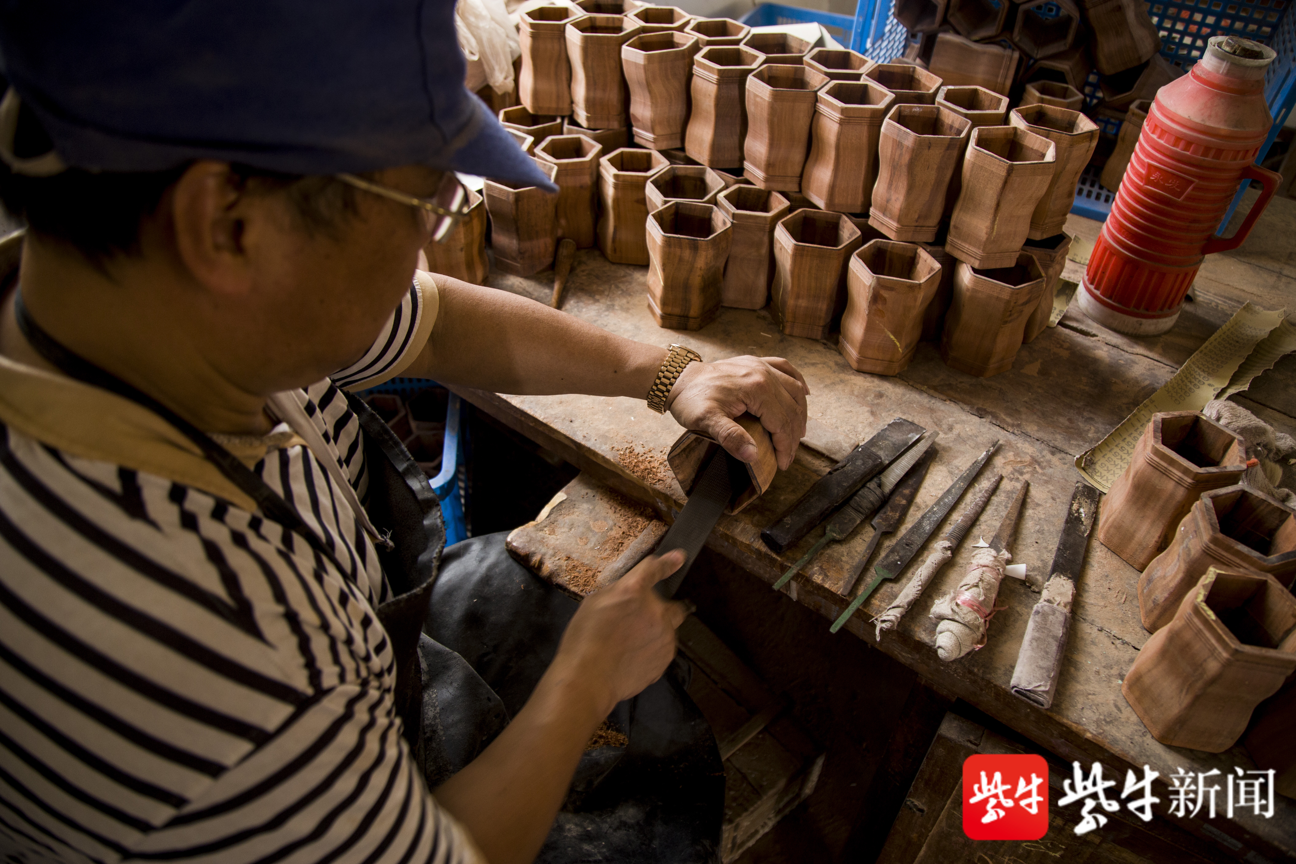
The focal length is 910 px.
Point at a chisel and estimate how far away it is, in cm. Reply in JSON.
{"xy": [1054, 606], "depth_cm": 92.0}
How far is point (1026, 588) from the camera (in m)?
0.962
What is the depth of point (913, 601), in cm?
92.6
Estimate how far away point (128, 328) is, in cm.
55.0
